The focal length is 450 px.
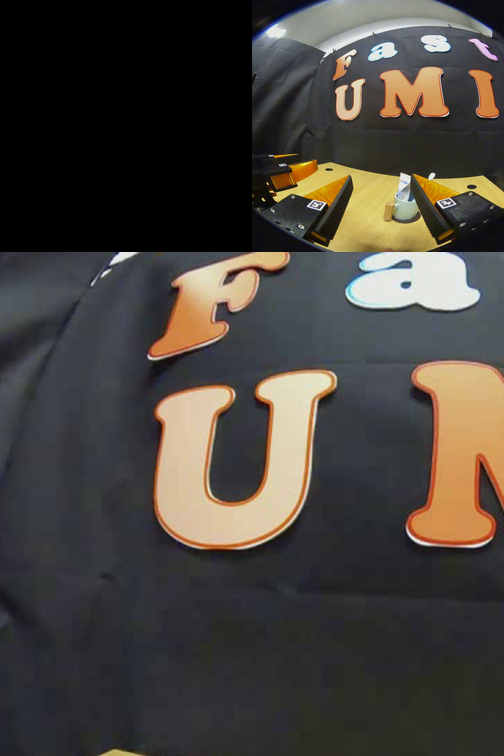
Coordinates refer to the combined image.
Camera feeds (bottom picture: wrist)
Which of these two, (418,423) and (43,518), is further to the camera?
(43,518)

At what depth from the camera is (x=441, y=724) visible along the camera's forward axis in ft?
1.503

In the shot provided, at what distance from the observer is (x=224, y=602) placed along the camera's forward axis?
0.599 meters

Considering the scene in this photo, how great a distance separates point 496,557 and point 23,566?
818 mm

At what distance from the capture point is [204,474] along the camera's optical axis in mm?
662

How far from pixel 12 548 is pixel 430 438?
0.786 metres

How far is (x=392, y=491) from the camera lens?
1.858 feet

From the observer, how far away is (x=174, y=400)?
0.722 m

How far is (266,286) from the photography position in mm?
738

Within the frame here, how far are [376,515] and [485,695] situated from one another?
12.16 inches

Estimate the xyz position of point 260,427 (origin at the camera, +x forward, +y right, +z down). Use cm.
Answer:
(65.4, 0.8, -12.9)

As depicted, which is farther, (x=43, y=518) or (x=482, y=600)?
(x=43, y=518)

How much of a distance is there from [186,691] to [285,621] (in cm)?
20.3

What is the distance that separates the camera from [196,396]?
0.707 m

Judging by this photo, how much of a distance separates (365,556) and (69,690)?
1.915 ft

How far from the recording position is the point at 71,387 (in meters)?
0.864

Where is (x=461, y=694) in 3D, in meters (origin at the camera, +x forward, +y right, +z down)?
(0.461, 0.260, 0.270)

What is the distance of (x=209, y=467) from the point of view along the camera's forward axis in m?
0.664

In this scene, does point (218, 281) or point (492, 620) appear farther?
point (218, 281)

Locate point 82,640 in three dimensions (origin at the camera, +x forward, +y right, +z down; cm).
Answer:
(70.1, -30.9, 24.7)

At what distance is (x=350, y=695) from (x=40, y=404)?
2.932 feet
